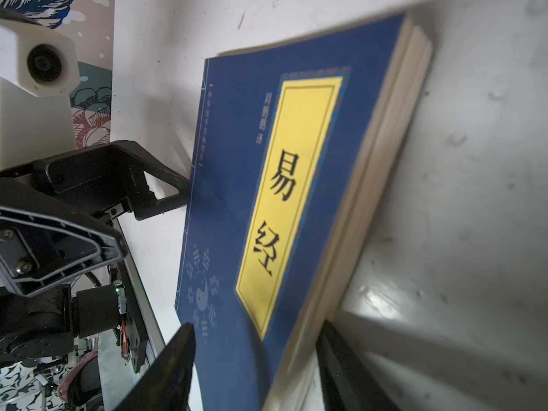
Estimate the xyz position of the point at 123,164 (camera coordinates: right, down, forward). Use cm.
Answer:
(-12.8, -3.2, 18.5)

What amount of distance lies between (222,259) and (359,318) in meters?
0.073

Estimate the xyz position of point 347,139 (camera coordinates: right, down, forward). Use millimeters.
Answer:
(21, -18, 69)

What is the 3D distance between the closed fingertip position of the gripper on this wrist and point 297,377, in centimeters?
2.3

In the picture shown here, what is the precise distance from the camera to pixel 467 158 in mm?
65

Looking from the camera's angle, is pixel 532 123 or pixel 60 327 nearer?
pixel 532 123

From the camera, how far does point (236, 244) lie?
0.117 m

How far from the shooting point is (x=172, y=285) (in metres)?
0.229

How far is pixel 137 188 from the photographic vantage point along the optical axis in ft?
0.635

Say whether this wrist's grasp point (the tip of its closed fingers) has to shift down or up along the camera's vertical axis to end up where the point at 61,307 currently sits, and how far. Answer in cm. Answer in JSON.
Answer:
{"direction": "down", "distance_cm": 7.8}

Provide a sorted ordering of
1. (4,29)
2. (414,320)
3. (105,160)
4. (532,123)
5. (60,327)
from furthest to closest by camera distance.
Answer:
(60,327) > (105,160) > (4,29) > (414,320) > (532,123)

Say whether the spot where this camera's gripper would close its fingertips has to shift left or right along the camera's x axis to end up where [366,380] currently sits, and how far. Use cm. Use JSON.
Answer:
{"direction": "right", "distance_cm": 3.4}

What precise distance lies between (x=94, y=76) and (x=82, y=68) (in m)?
0.023

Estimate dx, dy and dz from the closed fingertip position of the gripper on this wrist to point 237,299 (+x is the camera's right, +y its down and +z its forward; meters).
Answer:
(-0.010, -0.005, 0.020)

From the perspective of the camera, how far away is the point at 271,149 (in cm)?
9.6

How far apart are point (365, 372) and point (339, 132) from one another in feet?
0.218

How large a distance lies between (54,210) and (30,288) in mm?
57

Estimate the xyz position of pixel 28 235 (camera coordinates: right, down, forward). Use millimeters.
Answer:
(-141, 16, 122)

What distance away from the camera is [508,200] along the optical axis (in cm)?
6.1

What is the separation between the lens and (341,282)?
0.292 ft

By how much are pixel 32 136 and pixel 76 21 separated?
449mm

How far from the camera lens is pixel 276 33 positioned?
0.358ft

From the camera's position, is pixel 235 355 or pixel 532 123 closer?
pixel 532 123

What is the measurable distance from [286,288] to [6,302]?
14.86 inches

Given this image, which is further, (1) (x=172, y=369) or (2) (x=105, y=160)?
(2) (x=105, y=160)

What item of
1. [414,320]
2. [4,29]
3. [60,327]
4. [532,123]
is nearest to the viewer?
[532,123]

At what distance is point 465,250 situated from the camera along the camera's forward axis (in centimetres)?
6.8
